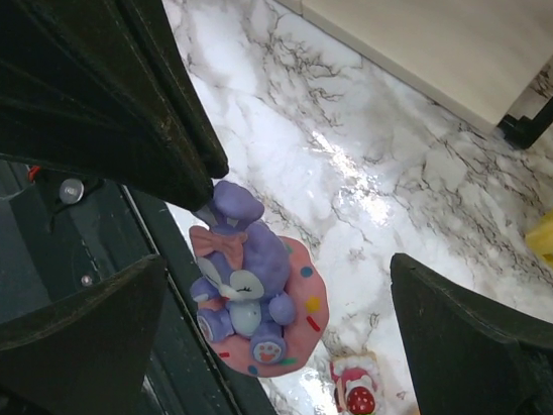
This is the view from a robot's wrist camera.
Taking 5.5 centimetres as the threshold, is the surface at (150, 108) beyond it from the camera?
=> yes
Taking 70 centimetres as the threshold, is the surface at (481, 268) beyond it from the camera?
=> no
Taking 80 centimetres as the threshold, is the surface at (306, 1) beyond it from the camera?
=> no
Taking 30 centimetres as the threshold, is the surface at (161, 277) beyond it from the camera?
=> no
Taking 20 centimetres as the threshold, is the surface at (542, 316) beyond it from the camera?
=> yes
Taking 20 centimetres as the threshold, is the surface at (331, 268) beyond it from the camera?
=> yes
